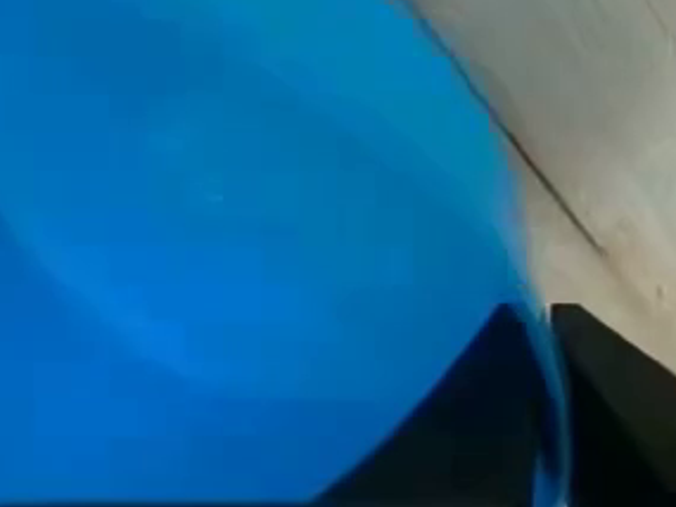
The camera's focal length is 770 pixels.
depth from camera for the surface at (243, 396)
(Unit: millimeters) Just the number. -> 155
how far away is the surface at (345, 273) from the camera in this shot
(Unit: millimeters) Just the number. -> 136
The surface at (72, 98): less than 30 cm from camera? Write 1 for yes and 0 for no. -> 1
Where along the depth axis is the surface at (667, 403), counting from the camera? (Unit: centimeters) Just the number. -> 7
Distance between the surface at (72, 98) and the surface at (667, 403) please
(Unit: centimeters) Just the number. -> 10
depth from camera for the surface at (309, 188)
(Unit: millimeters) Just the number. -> 129
